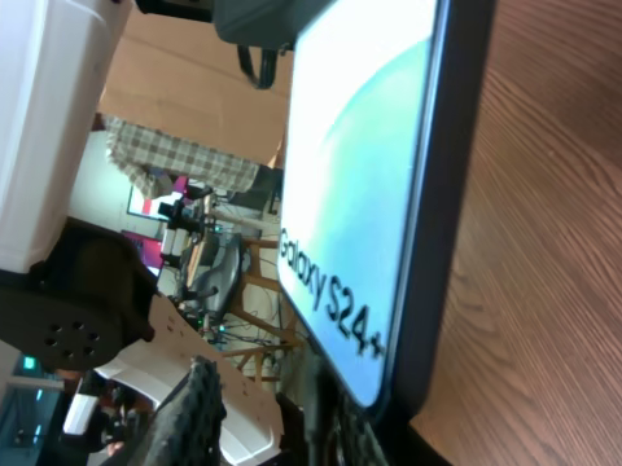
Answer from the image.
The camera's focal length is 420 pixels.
checking depth order, the spot at pixel (312, 74) or the spot at pixel (344, 379) nearer the camera?
1) the spot at pixel (344, 379) 2) the spot at pixel (312, 74)
-> 1) the spot at pixel (344, 379)
Camera-to-spot at pixel (512, 74) range?
1) 44.4 cm 2) 96.8 cm
-> 1) 44.4 cm
depth from camera for the spot at pixel (189, 236)
1) 474.8 cm 2) 245.2 cm
-> 2) 245.2 cm
